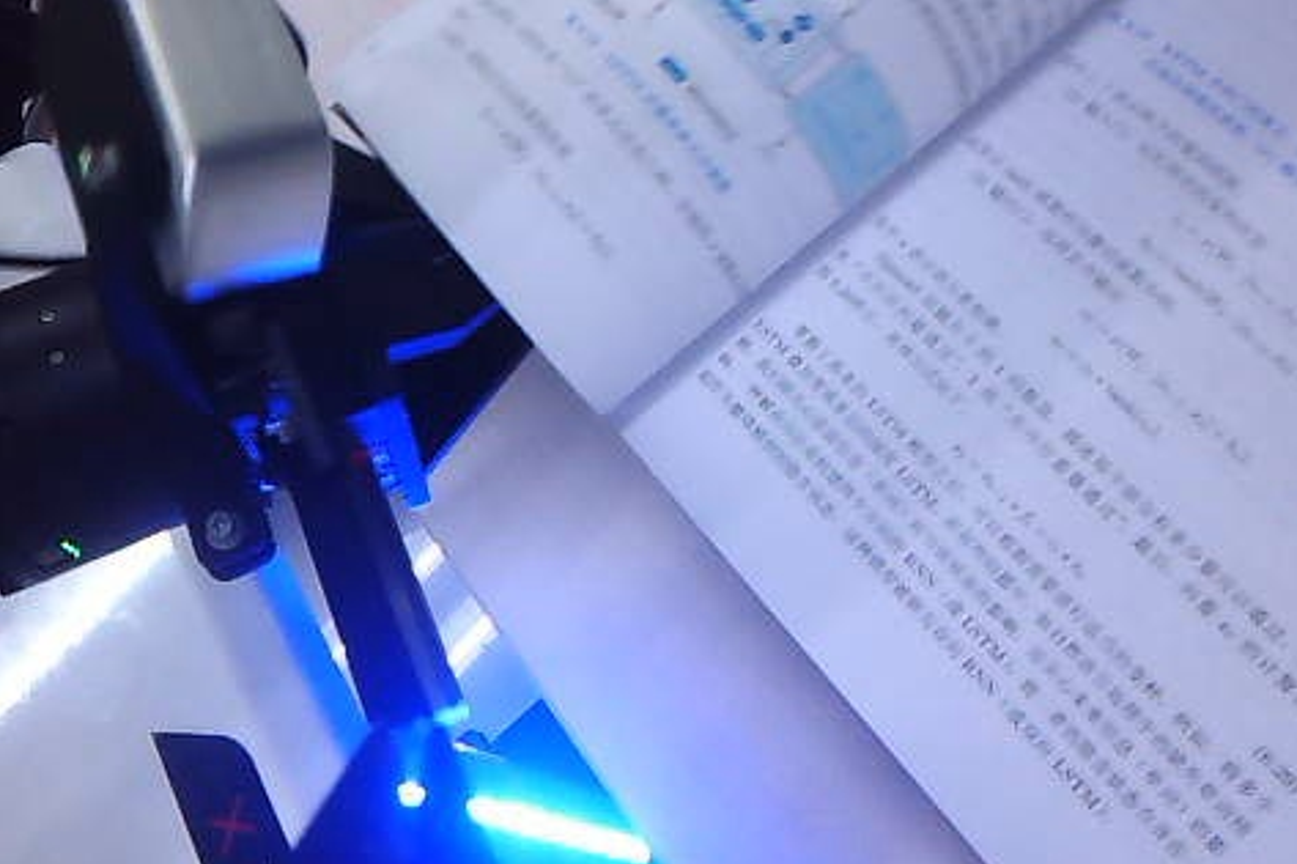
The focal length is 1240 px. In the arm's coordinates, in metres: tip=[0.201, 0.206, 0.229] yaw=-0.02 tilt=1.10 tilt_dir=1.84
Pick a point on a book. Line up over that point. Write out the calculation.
Book: pixel (925, 157)
Going straight down, the gripper lands at: (973, 853)
Error right in the image ≈ 0.012 m, after correcting for the viewing angle (in raw pixels, the point is left of the landing spot)
Error up in the image ≈ 0.147 m
Image right, in the arm's axes = (cos(yaw), sin(yaw)) = (cos(-0.02), sin(-0.02)) = (1.000, -0.020)
Image up, in the arm's axes = (-sin(yaw), cos(yaw)) = (0.020, 1.000)
Move = error right × image right + error up × image up = 0.012 × (1.000, -0.020) + 0.147 × (0.020, 1.000) = (0.015, 0.147) m
Goal = tip + move = (0.201, 0.206) + (0.015, 0.147) = (0.216, 0.353) m
Length of the move = √(0.015² + 0.147²) = 0.148 m
Already lined up (within 0.02 m)? 0.148 ≥ 0.02, so no
